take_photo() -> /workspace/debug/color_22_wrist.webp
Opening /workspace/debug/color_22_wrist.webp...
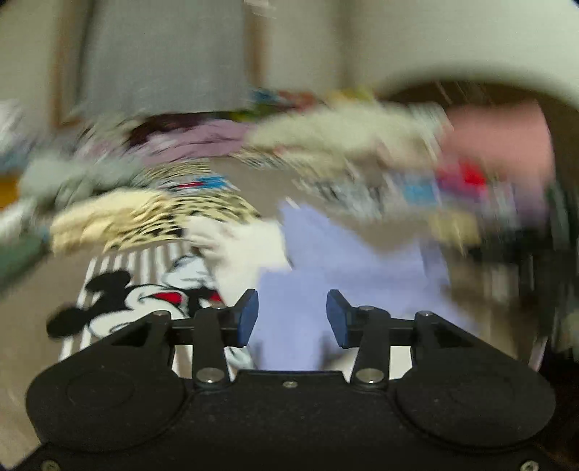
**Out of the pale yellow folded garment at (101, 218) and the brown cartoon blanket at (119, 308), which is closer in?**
the brown cartoon blanket

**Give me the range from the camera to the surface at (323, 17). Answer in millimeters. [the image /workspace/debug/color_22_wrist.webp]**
around 1623mm

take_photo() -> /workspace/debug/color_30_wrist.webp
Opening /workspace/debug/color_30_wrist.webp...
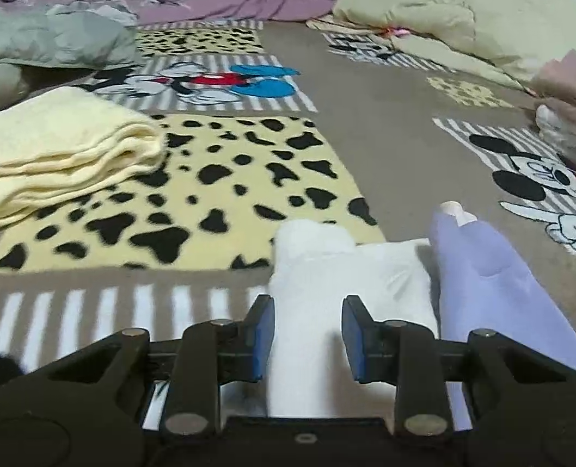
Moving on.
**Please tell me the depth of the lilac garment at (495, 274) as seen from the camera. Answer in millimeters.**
around 239mm

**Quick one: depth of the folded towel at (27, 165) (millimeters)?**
around 275mm

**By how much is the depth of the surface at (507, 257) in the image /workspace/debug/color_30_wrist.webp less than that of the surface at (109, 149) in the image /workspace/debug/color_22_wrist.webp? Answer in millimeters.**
821mm

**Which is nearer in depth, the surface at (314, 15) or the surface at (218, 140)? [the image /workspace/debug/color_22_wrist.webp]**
the surface at (218, 140)

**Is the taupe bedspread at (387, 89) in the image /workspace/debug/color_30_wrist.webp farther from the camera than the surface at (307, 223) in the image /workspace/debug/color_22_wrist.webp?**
yep

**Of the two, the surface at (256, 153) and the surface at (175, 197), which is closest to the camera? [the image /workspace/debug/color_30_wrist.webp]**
the surface at (175, 197)

